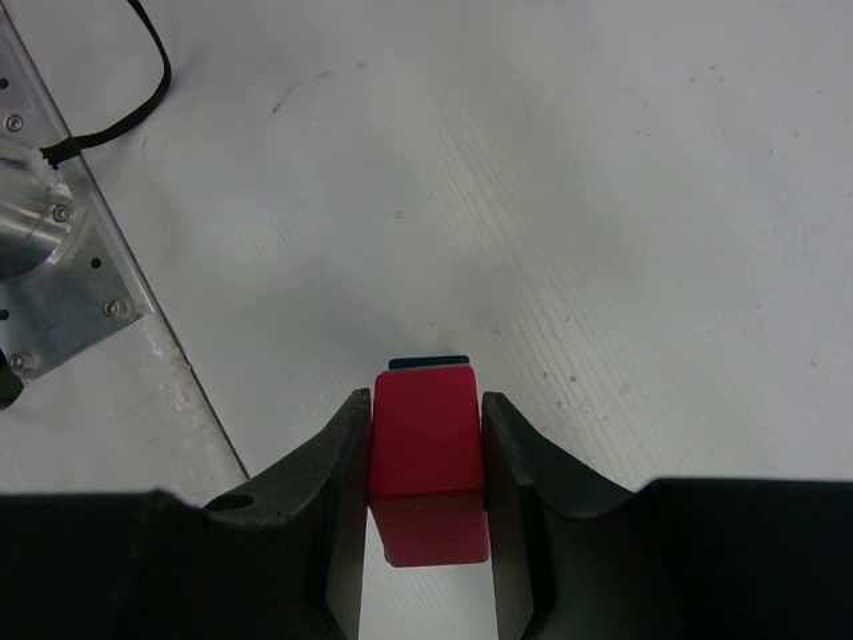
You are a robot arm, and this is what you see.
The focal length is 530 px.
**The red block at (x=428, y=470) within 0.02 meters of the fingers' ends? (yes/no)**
No.

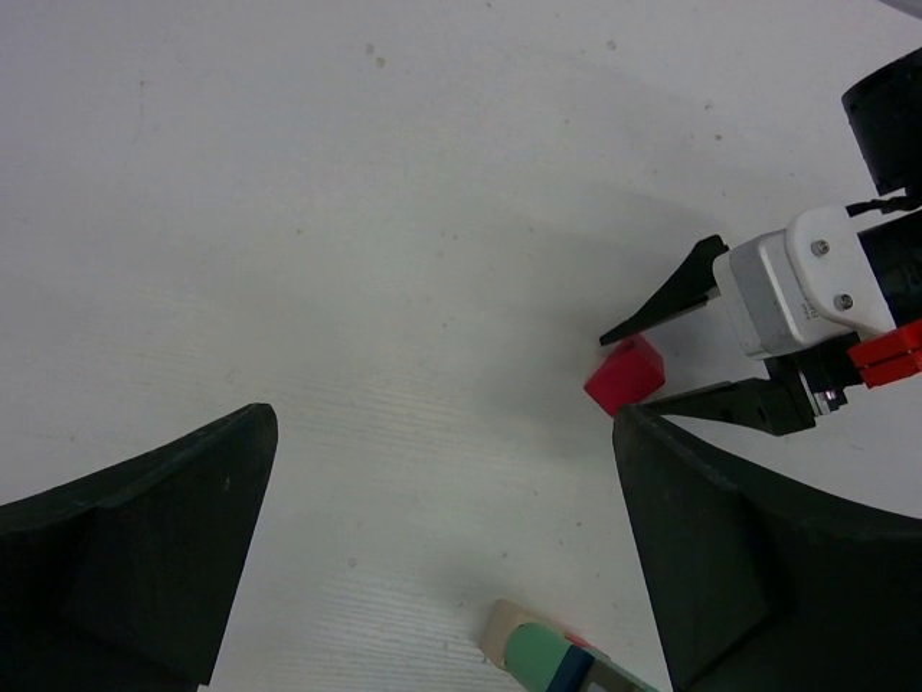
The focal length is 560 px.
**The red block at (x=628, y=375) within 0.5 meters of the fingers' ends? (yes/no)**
Yes.

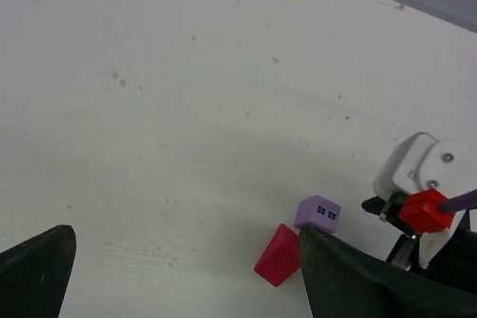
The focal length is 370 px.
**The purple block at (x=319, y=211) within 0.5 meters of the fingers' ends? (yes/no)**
Yes.

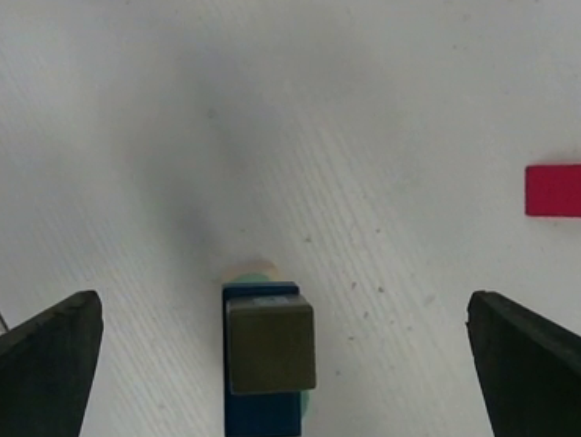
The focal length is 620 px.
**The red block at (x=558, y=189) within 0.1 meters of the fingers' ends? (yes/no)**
No.

